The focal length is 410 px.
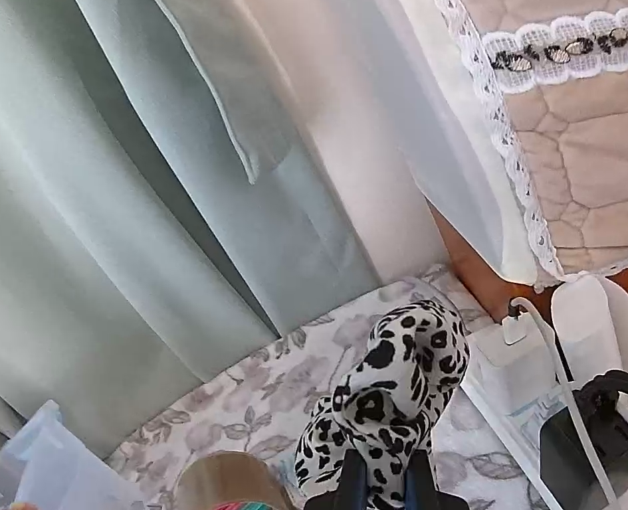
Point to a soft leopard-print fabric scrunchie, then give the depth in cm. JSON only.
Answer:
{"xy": [400, 390], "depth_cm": 10.3}

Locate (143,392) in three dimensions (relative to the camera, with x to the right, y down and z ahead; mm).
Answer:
(-226, 163, 476)

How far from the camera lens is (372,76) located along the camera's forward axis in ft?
1.03

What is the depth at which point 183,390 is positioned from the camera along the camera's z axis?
484 millimetres

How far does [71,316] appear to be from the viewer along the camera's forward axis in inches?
15.91

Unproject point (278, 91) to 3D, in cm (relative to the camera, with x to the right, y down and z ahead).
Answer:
(-3.7, -15.3, 35.9)

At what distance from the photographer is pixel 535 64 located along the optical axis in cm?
17.4

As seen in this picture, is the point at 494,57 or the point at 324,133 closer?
the point at 494,57

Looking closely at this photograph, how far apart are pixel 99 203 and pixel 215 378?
254mm

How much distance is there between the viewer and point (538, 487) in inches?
7.33

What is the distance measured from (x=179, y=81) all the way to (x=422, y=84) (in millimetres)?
211

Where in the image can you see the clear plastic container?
[54, 483]

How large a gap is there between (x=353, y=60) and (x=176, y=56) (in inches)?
6.20

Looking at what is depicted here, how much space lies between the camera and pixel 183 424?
465 millimetres

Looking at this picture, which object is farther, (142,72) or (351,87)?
(351,87)

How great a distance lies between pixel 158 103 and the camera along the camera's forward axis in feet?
1.04

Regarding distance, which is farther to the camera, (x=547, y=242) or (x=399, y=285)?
(x=399, y=285)

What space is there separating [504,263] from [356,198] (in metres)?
0.22

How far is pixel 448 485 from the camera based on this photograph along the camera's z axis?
230mm
